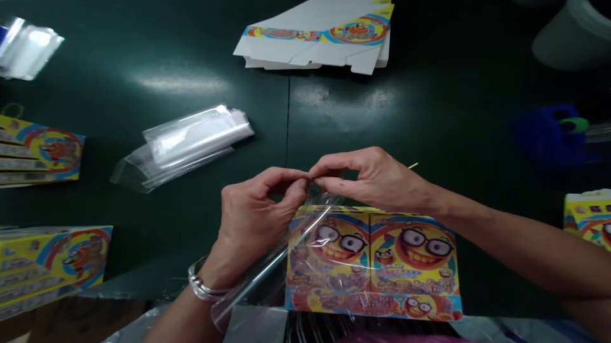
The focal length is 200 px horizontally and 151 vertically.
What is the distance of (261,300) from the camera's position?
399mm

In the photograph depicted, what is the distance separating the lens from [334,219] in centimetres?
25.6

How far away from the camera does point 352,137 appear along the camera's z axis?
17.18 inches

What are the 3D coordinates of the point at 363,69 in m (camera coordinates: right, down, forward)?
(0.132, -0.306, 0.432)

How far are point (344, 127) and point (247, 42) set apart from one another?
1.234 feet

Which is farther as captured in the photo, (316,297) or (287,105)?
(287,105)

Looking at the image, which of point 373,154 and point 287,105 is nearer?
point 373,154

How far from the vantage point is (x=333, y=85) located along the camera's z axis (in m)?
0.47

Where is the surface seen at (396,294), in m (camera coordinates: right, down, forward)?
(0.107, 0.190, 0.237)

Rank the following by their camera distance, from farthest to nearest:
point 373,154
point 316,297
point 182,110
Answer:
point 182,110 → point 316,297 → point 373,154

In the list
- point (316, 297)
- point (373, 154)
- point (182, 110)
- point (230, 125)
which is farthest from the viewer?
point (182, 110)

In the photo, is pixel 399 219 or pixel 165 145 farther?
pixel 165 145

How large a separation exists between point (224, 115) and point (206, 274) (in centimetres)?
40.6

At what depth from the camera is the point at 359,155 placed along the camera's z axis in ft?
0.56

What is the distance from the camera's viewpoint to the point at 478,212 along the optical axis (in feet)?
0.55

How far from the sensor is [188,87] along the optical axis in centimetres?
51.6

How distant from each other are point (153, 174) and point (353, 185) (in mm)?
506

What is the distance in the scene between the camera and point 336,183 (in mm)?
186

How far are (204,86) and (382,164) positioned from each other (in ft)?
1.81

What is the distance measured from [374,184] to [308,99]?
38.6 centimetres

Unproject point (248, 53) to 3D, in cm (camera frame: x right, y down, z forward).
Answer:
(-13.7, -38.3, 47.8)

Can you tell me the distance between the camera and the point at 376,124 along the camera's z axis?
43.7 cm

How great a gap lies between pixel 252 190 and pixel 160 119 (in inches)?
19.87
